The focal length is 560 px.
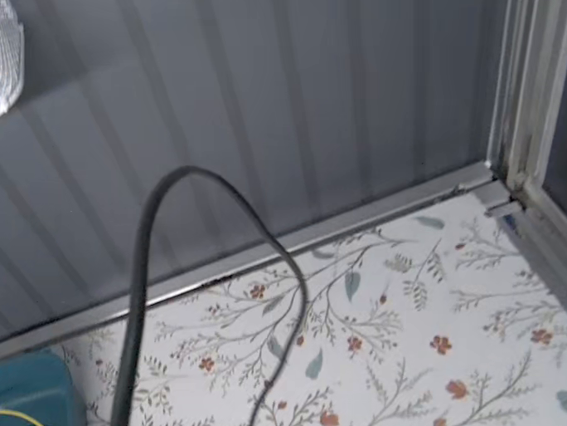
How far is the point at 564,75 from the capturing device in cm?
59.0

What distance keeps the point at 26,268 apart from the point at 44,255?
0.028 m

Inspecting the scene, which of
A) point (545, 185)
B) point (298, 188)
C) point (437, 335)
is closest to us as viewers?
point (437, 335)

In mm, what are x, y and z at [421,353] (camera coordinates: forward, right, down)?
(554, 113, 119)

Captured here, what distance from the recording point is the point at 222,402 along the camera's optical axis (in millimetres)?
546

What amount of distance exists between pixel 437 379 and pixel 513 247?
5.76 inches

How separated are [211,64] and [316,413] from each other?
307mm

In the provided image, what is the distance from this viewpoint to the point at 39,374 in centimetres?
54.6

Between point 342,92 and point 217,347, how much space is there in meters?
0.264

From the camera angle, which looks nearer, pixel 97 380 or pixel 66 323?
pixel 97 380

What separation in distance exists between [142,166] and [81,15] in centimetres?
16.1

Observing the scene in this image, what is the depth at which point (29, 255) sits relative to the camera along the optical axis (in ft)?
1.859

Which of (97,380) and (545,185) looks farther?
(545,185)

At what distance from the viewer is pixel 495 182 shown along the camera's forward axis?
0.675 metres

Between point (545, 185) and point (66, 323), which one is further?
point (545, 185)

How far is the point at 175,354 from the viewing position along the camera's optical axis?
58.3 cm

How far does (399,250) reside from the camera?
0.623m

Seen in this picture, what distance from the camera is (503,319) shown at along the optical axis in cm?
56.5

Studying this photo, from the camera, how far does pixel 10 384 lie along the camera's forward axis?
54.4 centimetres

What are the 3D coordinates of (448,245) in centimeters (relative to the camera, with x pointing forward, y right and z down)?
(61.9, 14.8, 3.1)

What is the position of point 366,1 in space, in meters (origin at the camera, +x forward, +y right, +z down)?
(0.509, 0.059, -0.162)

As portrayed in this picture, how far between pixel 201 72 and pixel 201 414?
0.303 m

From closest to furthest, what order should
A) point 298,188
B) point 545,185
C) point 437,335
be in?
1. point 437,335
2. point 298,188
3. point 545,185
